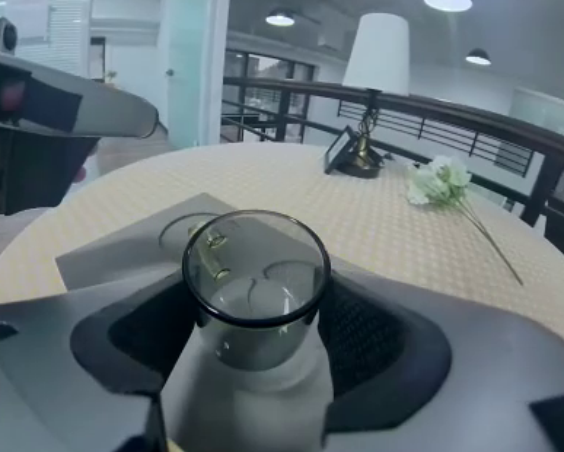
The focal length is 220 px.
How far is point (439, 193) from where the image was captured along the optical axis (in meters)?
0.399

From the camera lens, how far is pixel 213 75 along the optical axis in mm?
1297

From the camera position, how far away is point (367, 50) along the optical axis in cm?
37.0

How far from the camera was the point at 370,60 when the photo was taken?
376 mm

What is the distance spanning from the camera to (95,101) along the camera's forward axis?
73 millimetres

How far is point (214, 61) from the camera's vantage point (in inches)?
48.36

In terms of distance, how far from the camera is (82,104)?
0.227 feet

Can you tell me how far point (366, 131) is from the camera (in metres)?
0.492

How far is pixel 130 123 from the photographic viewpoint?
0.096 metres

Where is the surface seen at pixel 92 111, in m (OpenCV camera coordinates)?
(-0.095, -0.051, 0.075)
